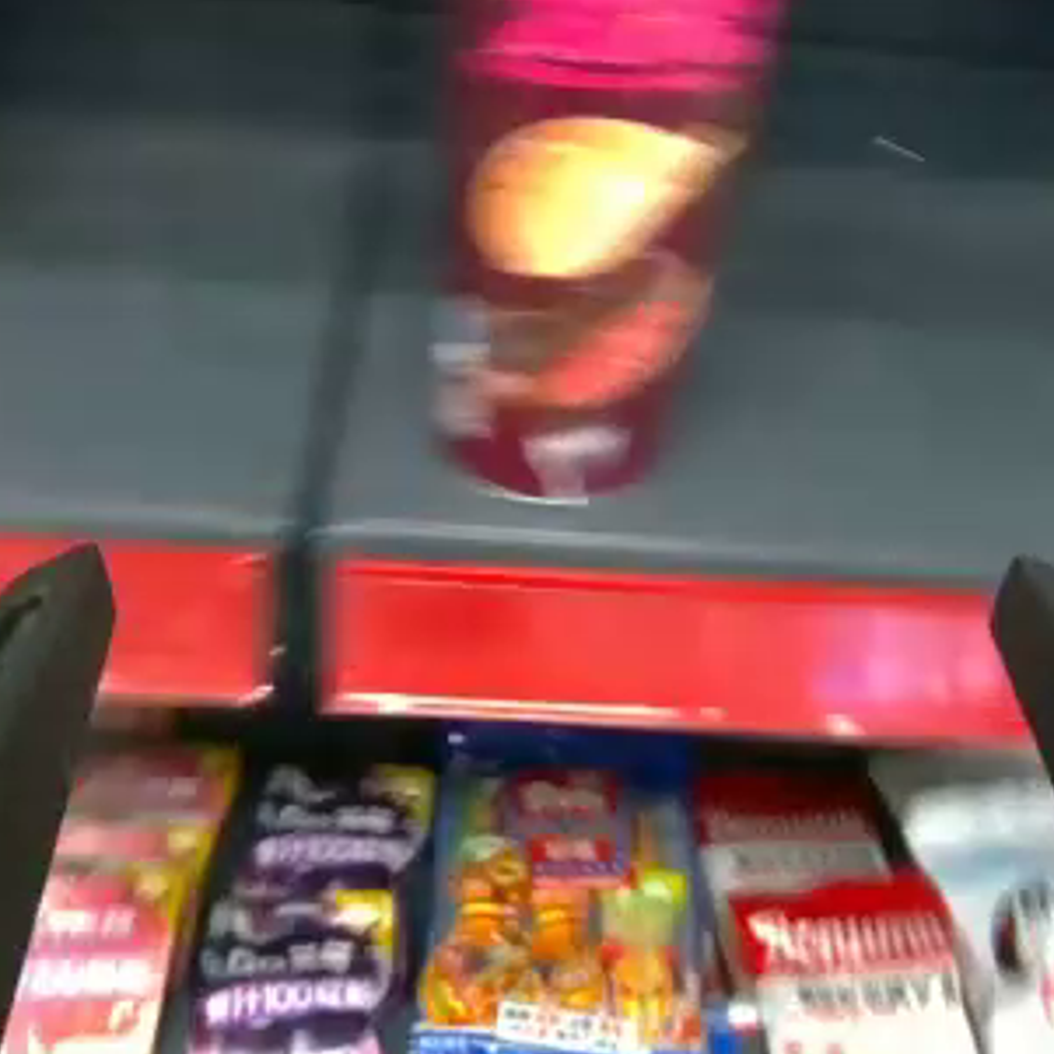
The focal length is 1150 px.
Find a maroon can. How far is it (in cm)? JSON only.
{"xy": [604, 78], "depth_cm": 24.3}
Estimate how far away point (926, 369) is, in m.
0.386
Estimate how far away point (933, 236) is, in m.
0.472
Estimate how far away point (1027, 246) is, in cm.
47.2
